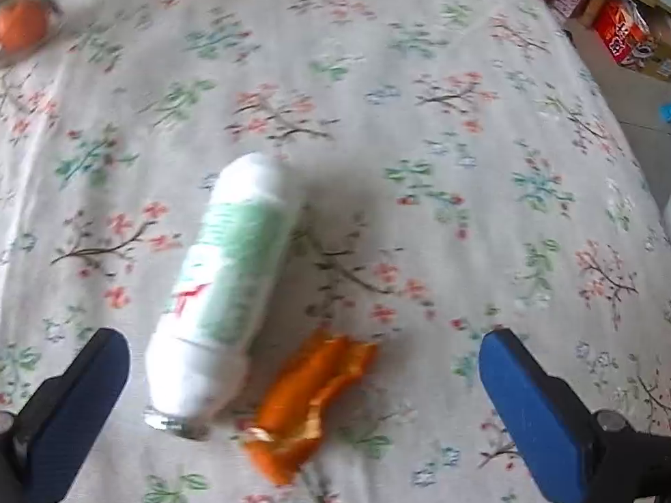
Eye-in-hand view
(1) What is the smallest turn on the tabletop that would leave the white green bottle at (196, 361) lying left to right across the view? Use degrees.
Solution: Roughly 74°
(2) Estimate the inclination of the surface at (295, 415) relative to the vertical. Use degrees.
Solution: Roughly 88°
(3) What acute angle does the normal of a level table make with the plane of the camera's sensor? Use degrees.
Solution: Roughly 67°
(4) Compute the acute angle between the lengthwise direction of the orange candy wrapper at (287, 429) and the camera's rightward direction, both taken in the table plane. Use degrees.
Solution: Roughly 59°
